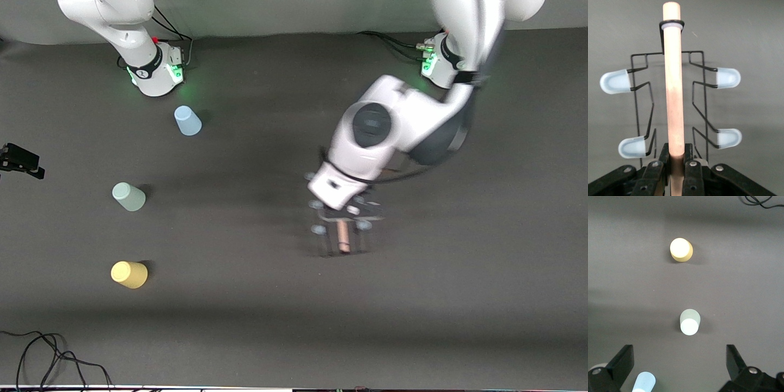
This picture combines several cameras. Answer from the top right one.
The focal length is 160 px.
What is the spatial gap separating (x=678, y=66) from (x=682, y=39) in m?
0.256

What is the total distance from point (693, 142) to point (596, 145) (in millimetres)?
240

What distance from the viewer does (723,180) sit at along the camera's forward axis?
0.327ft

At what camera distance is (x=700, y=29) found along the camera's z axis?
0.358m

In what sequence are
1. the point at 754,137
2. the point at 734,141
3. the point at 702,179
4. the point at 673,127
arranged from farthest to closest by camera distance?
the point at 754,137, the point at 734,141, the point at 673,127, the point at 702,179

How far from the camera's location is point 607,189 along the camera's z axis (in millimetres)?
93

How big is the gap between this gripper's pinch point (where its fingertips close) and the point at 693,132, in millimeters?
235

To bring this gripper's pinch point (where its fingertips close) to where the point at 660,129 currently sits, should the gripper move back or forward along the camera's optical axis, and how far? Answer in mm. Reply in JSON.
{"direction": "forward", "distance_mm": 227}

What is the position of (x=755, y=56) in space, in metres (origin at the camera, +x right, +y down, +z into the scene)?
(0.167, -0.101, 0.378)

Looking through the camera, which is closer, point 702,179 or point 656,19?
point 702,179

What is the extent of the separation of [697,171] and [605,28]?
0.362 metres

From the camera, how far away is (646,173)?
10.7 centimetres

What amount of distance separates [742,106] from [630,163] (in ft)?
1.057

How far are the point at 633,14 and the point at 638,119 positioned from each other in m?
0.237

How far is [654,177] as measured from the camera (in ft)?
0.332

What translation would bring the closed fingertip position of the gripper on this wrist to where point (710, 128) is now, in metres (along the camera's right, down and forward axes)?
(0.069, 0.014, 0.240)

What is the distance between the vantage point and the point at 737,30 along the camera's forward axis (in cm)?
36.4

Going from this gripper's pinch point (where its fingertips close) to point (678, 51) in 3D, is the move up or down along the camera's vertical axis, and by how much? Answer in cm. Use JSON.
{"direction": "up", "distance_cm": 10.1}

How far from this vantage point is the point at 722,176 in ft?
0.330

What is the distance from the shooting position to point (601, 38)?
349 millimetres

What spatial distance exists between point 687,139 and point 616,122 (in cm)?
17.8

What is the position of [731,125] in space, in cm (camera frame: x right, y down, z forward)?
(11.7, 7.0, 40.6)

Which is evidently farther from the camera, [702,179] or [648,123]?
[648,123]

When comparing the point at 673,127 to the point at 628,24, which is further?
the point at 628,24

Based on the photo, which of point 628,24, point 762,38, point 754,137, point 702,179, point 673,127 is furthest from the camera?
point 754,137

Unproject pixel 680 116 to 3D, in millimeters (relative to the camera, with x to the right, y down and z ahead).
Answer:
(-4, 16, 133)

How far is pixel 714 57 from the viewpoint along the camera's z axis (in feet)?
1.221
